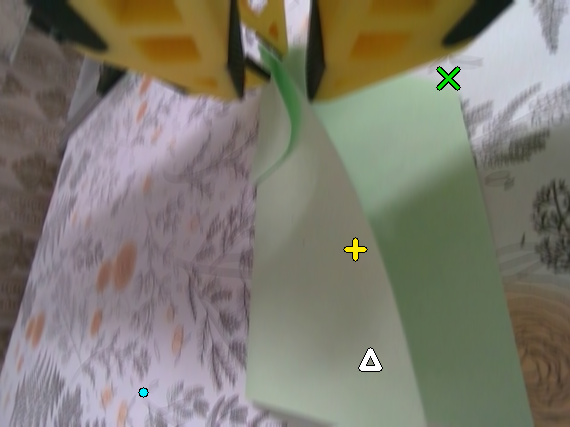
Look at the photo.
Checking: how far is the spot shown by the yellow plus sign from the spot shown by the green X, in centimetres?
6.8
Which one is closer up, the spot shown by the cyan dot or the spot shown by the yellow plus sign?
spot shown by the yellow plus sign
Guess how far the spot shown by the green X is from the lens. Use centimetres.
11.9
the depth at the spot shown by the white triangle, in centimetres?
10.8
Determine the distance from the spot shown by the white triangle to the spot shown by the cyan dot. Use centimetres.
15.4
